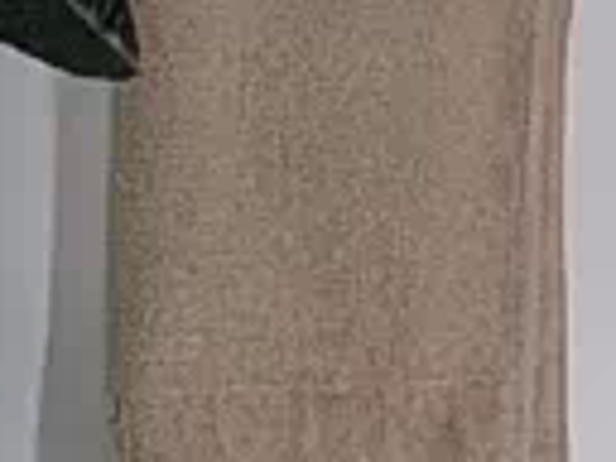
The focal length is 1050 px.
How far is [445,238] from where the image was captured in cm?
33.8

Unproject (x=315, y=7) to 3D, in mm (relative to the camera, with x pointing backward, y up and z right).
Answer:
(-308, 63, 4)

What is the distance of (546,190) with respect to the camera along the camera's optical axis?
1.212 feet

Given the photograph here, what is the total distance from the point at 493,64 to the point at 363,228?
7.7 cm

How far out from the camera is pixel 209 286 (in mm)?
287

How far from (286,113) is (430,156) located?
5.4 cm

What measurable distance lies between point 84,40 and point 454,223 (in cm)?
18.0

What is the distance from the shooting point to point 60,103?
277mm

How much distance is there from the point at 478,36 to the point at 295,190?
88mm

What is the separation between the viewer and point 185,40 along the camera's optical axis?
28.1cm

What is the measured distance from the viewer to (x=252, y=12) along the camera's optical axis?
0.295m

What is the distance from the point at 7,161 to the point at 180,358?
62 mm

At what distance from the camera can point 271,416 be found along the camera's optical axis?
0.963 feet

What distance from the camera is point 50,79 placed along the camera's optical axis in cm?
27.6

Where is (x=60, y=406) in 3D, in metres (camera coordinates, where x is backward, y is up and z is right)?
(-0.274, -0.044, -0.059)

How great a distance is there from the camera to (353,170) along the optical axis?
0.317 metres

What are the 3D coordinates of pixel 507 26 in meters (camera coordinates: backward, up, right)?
(-0.356, 0.070, 0.068)
